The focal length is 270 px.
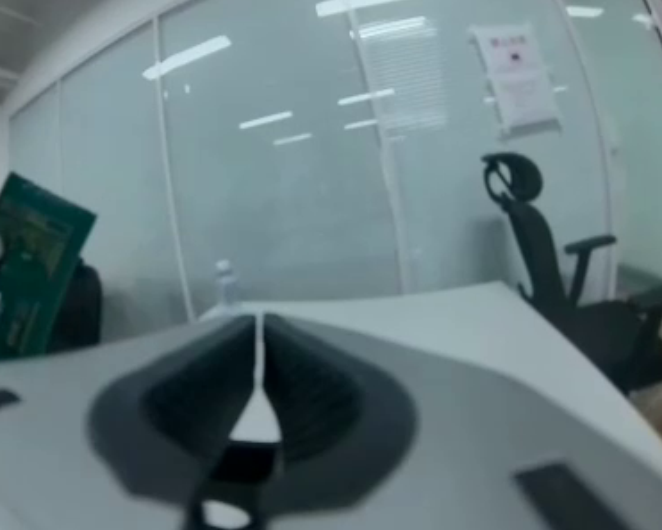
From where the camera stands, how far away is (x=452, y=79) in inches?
37.37

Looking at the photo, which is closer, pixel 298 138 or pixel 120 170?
pixel 298 138

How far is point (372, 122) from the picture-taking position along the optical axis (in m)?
1.025

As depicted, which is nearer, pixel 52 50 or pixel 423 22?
pixel 423 22

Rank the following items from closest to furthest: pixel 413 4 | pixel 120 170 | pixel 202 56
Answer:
pixel 413 4 < pixel 202 56 < pixel 120 170

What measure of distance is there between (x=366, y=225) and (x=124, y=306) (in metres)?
1.561

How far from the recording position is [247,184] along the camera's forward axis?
3.751ft

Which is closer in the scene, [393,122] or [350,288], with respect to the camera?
[393,122]

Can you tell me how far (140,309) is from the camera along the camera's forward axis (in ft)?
4.682

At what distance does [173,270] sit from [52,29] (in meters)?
2.599

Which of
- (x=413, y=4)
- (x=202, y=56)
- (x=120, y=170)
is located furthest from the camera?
(x=120, y=170)

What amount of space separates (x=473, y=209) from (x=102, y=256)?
6.853ft

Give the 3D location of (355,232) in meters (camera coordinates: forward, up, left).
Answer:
(1.160, 0.133, -0.108)

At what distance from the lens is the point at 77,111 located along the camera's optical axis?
110.5 cm

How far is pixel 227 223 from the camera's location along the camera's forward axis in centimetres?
120.4

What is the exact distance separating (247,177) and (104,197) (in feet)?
3.384

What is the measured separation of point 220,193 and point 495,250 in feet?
4.131

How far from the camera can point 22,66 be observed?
1.018 m

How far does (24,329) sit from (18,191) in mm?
111

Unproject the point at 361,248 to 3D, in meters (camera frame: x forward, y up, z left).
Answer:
(1.177, 0.066, -0.129)

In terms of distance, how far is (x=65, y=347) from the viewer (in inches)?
23.90

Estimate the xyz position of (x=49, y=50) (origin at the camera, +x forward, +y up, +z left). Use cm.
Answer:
(97.1, 173.7, 240.3)

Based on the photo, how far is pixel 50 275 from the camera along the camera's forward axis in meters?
0.138
